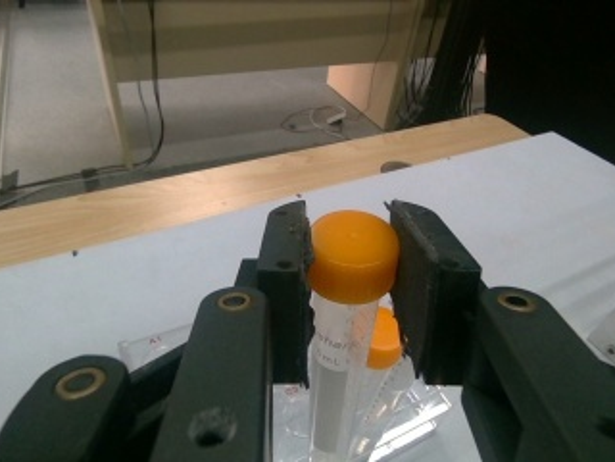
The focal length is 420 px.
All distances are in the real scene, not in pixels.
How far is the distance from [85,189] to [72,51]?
4.782 feet

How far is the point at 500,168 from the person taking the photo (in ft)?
1.60

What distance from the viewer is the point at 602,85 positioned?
104.2cm

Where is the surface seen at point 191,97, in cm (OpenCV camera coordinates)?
(-57.8, -66.5, 207.1)

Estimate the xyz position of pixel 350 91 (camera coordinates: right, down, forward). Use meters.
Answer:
(0.224, -0.721, 2.159)

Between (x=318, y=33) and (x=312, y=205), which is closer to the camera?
(x=312, y=205)

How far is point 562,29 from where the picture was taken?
3.660 feet

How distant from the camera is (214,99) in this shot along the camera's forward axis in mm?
2084

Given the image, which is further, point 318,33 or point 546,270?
point 318,33

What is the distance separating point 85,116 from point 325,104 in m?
1.14

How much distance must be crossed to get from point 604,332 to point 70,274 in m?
0.39

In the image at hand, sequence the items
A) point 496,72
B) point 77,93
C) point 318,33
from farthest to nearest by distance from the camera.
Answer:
1. point 77,93
2. point 318,33
3. point 496,72

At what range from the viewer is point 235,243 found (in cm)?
34.9

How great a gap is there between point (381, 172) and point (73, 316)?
1.131 ft

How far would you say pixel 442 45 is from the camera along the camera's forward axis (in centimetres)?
143.2

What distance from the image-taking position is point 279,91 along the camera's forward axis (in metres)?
2.23

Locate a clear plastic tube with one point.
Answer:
(352, 256)

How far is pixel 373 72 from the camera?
1923mm
